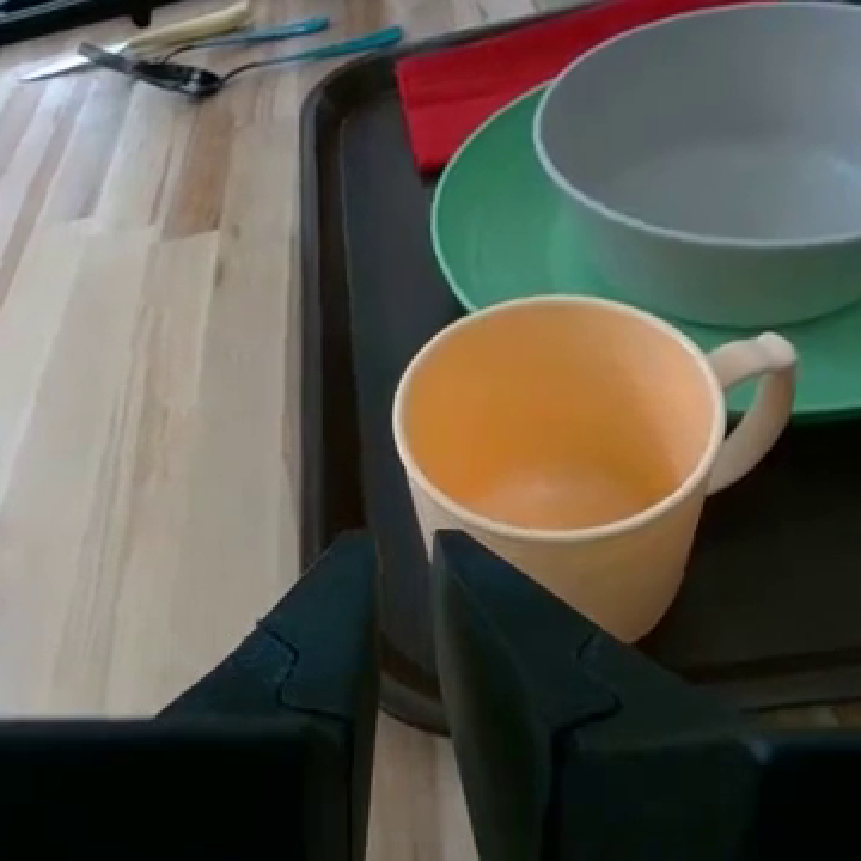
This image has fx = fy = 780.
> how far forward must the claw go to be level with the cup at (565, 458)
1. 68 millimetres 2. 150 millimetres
2.
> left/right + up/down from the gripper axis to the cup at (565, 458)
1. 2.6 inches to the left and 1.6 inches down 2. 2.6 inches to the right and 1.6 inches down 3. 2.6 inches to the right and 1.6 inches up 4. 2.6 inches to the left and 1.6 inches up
2.
